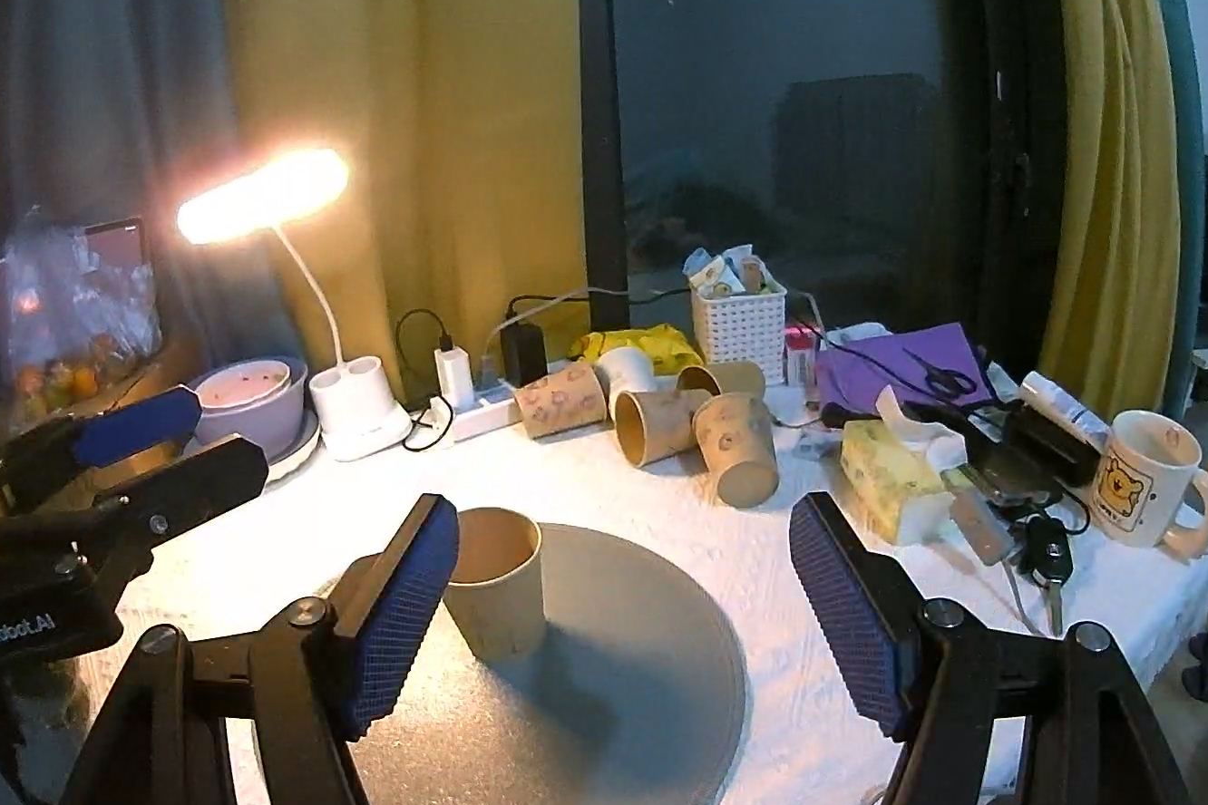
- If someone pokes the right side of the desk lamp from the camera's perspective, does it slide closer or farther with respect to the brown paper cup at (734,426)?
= farther
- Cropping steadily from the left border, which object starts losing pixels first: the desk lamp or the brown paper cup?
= the desk lamp
